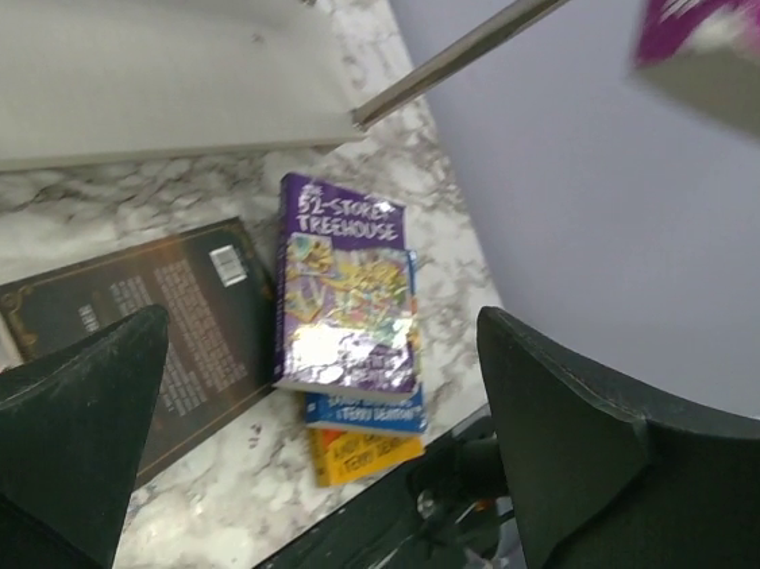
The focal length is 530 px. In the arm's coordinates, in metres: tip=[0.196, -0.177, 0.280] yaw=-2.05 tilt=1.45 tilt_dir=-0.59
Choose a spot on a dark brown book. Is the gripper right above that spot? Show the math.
Dark brown book: at (204, 273)
Going straight down, the gripper lands at: (18, 445)
Error right in the picture ≈ 0.086 m
Error up in the picture ≈ 0.137 m
Picture right, in the arm's axes = (cos(yaw), sin(yaw)) = (cos(-2.05), sin(-2.05)) = (-0.461, -0.887)
Picture up, in the arm's axes = (-sin(yaw), cos(yaw)) = (0.887, -0.461)
Move = error right × picture right + error up × picture up = 0.086 × (-0.461, -0.887) + 0.137 × (0.887, -0.461) = (0.082, -0.139) m
New position = tip + move = (0.196, -0.177) + (0.082, -0.139) = (0.278, -0.316) m
Length of the move = √(0.082² + (-0.139)²) = 0.161 m
Lined up (within 0.02 m)? 0.161 ≥ 0.02, so no
